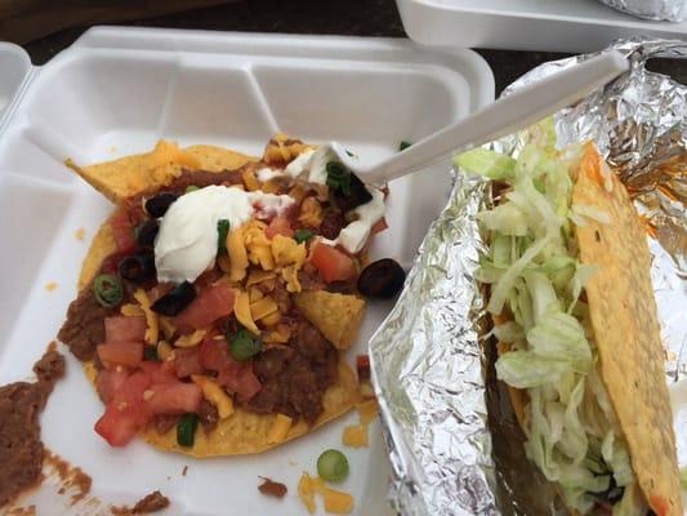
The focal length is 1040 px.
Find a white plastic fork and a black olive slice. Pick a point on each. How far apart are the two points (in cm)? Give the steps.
White plastic fork: pixel (494, 120), depth ≈ 39.3 cm
Black olive slice: pixel (382, 279), depth ≈ 47.8 cm
Offset across the image ≈ 7.3 cm
Depth offset = 47.8 - 39.3 = 8.5 cm
Distance = √(offset across the image² + depth offset²) = √(7.3² + 8.5²) = 11.2 cm
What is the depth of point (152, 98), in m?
0.550
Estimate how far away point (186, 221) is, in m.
0.473
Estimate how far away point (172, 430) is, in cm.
47.0
